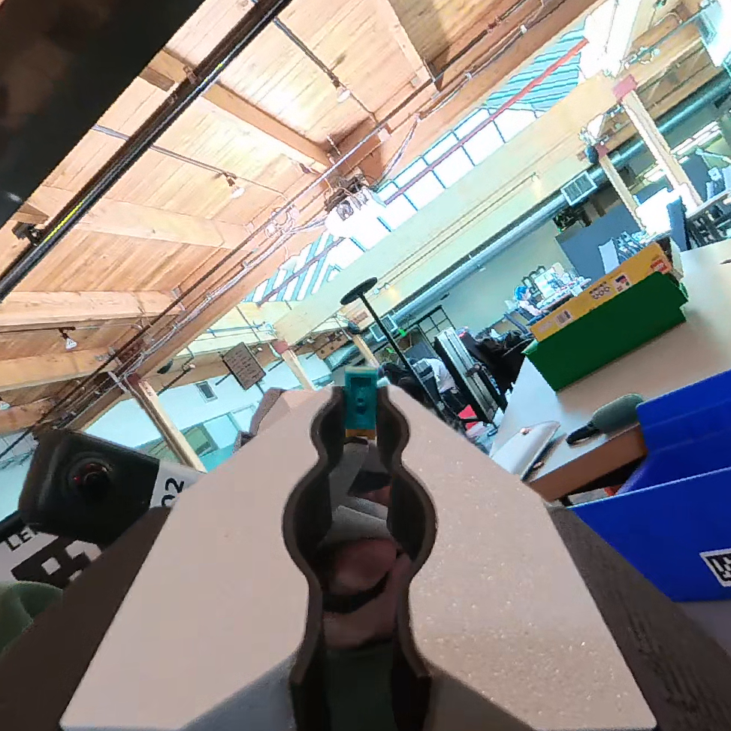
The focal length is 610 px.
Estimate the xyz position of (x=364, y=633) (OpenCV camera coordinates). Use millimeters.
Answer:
(-1, 122, 257)

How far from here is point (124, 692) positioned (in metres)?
0.06

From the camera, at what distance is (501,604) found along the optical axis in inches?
2.96

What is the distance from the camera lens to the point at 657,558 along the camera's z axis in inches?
16.98

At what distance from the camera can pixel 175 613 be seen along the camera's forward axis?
7.4 centimetres

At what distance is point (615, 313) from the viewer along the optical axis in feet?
3.72

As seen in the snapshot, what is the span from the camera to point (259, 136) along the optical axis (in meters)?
5.02

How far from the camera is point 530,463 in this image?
0.73 meters

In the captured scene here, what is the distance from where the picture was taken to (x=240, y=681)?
64mm

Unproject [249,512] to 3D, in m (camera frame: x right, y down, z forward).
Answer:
(-0.018, 0.024, 0.092)

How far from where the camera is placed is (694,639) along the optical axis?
2.76 inches

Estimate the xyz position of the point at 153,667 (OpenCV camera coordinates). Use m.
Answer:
(-0.025, 0.036, 0.066)
